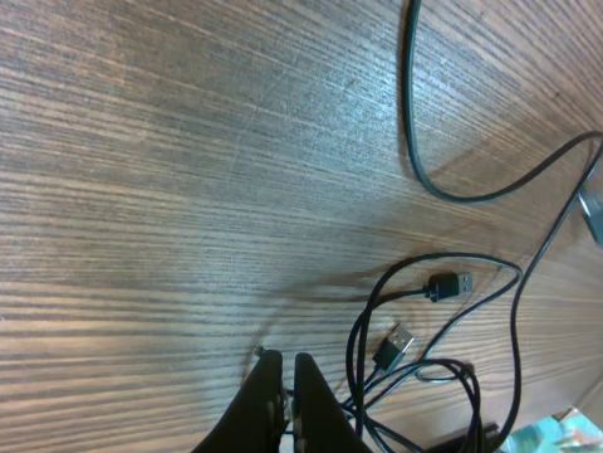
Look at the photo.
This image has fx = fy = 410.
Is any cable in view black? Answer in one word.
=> Yes
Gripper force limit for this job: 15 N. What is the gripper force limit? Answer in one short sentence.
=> The gripper force limit is 15 N.
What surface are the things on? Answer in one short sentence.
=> They are on a brown surface with a streaked wood-grain look.
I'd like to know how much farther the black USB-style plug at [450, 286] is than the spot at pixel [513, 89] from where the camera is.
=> Roughly 2.5 inches
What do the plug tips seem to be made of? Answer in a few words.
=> Silvery metal.
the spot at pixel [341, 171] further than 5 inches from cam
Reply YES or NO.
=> YES
